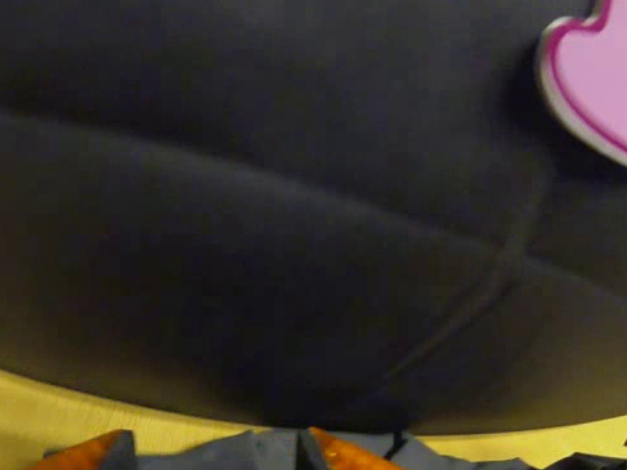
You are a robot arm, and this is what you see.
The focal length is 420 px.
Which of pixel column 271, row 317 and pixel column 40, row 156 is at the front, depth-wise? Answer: Pixel column 40, row 156, by the look of it.
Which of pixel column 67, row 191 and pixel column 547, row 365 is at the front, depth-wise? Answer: Pixel column 67, row 191, by the look of it.
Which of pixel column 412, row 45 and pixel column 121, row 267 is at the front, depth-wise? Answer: Pixel column 412, row 45, by the look of it.
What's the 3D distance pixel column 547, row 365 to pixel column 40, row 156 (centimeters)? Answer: My estimate is 34.9 centimeters.
